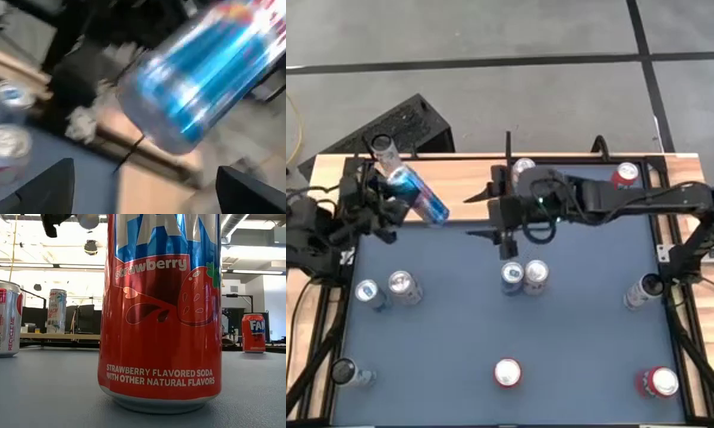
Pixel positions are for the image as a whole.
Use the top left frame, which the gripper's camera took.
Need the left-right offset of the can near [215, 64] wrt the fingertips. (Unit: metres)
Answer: Right 0.035 metres.
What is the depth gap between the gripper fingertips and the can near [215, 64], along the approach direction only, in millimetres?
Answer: 47 millimetres.
